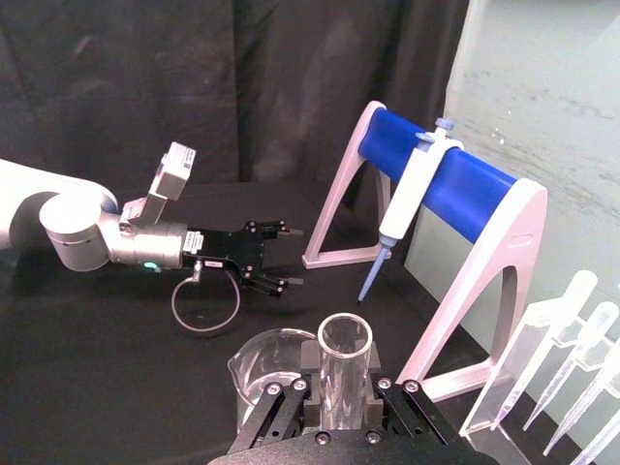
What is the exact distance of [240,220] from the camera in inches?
30.22

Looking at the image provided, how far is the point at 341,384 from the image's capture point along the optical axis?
0.454 ft

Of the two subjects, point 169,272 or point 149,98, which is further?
point 149,98

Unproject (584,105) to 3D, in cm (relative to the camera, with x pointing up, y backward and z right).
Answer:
(21.7, -64.0, 46.7)

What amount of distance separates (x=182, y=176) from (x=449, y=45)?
756mm

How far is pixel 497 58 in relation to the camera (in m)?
0.78

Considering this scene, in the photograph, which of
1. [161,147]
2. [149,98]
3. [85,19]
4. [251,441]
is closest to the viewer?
[251,441]

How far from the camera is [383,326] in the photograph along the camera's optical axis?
55.4 centimetres

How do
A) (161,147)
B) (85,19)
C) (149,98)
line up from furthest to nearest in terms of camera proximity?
1. (161,147)
2. (149,98)
3. (85,19)

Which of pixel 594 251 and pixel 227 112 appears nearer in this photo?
pixel 594 251

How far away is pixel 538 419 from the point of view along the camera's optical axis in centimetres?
44.5

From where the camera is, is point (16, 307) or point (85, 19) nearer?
point (16, 307)

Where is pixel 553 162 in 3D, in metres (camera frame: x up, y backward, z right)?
(0.132, -0.701, 0.453)

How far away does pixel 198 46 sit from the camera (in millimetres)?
722

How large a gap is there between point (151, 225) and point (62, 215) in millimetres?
90

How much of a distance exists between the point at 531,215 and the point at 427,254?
764 mm

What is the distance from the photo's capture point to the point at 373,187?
1.03m

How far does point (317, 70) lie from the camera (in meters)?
0.84

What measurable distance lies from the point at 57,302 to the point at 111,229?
17.9cm

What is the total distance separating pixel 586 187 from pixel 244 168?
689mm

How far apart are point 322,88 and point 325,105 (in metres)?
0.04

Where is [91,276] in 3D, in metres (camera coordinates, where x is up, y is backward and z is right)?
(-0.065, -0.569, -0.327)

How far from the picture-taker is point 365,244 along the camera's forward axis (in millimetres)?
732
